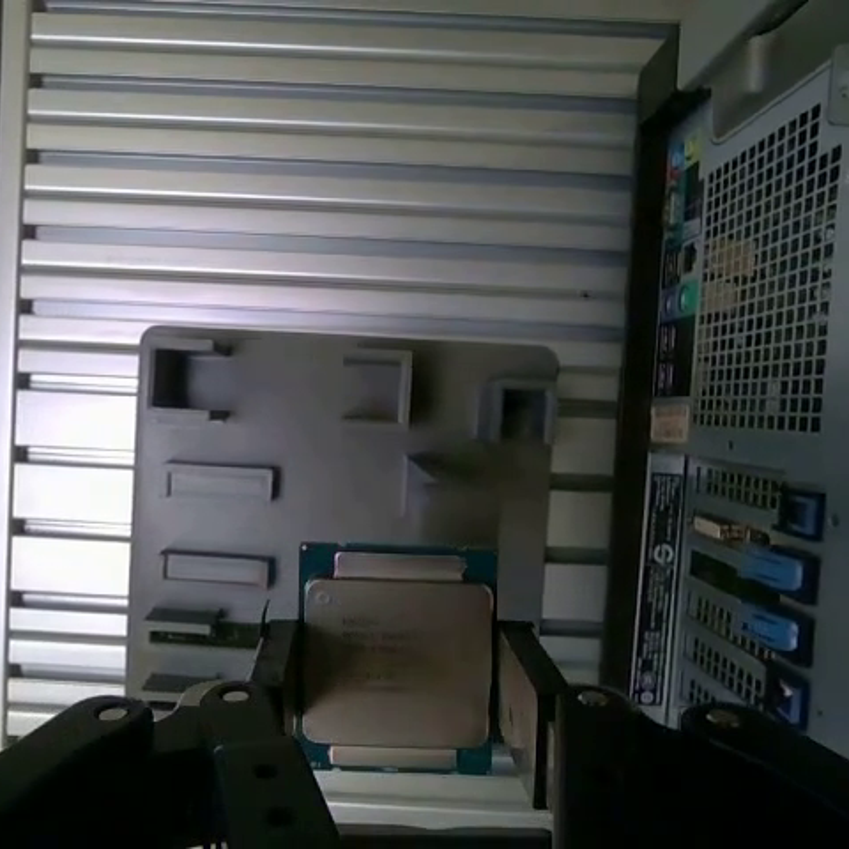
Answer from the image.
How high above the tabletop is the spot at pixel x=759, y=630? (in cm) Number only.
13.0
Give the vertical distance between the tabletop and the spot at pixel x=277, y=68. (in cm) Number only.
0.0
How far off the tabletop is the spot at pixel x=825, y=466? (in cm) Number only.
14.7
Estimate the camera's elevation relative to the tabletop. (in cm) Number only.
37.0
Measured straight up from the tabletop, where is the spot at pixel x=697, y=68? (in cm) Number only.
7.3
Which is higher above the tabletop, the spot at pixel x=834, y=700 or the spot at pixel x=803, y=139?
spot at pixel x=834, y=700
